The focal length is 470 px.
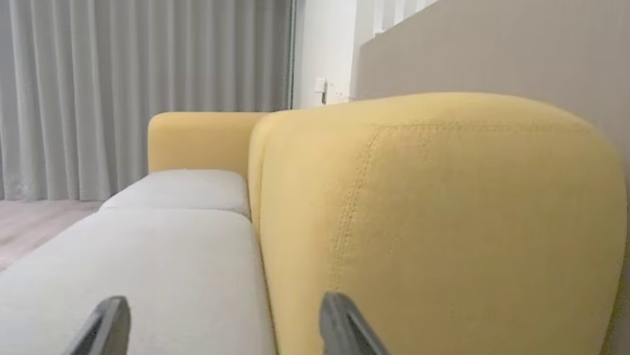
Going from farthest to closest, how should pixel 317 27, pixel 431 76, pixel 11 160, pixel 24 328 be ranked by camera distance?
pixel 11 160 → pixel 317 27 → pixel 431 76 → pixel 24 328

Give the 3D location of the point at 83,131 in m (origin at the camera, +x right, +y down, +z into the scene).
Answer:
(-1.763, -0.377, 3.509)

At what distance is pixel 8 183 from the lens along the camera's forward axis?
11.247 ft

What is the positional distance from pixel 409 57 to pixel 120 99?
9.272 ft

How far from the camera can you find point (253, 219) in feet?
5.577

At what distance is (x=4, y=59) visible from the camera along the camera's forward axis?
334.8 cm

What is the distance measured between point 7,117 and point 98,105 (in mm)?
722

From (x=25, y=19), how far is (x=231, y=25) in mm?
1505

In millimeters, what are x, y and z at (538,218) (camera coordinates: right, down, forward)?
(201, 40, 478)

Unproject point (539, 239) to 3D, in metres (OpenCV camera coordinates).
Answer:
(0.204, 0.060, 0.479)

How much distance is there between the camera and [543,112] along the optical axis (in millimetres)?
513

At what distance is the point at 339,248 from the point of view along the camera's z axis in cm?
47.8

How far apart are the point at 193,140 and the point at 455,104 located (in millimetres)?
2441

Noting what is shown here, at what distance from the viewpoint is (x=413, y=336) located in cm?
47.2

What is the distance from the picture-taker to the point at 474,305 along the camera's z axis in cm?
47.5

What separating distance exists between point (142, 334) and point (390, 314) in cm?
34.0

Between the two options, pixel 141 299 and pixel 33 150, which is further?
pixel 33 150

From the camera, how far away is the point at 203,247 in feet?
3.456

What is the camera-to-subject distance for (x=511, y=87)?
815mm

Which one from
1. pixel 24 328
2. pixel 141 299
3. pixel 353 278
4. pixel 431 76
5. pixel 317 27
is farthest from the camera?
pixel 317 27

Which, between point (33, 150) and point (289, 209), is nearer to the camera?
point (289, 209)

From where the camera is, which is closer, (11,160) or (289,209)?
(289,209)

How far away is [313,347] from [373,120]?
24.8cm
